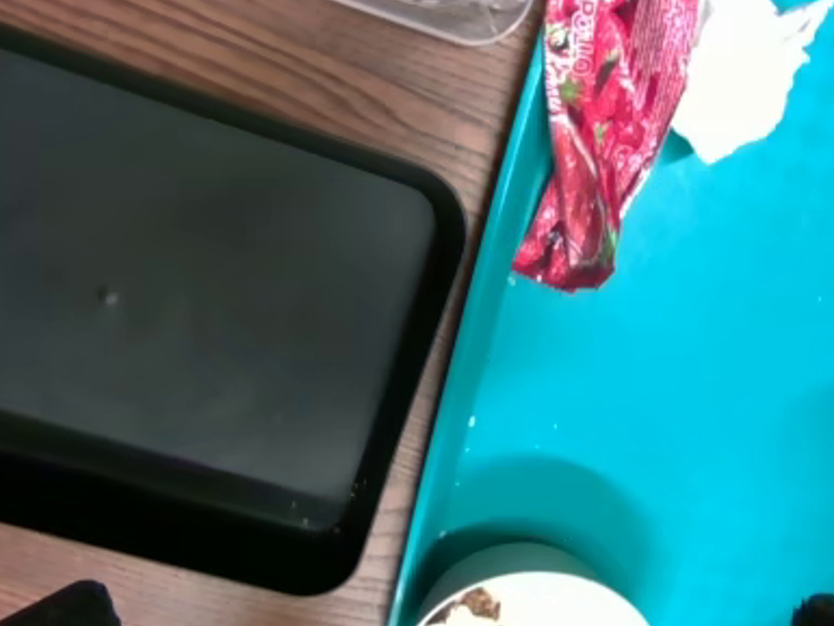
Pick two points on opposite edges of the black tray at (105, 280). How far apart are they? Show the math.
Real span ≈ 19.3 cm
Opposite edges: (11, 524), (124, 70)
Span in the image = sqrt((124 - 11)^2 + (524 - 70)^2) = 468 px
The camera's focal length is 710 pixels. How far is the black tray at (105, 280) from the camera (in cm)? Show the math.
Distance = focal length * real span / span in the image = 710 * 19.3 / 468 = 29.3 cm
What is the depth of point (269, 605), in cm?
34.9
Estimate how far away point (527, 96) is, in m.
0.274
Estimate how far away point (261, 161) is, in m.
0.285
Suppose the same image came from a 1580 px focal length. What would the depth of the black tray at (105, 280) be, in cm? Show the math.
Distance = focal length * real span / span in the image = 1580 * 19.3 / 468 = 65.2 cm
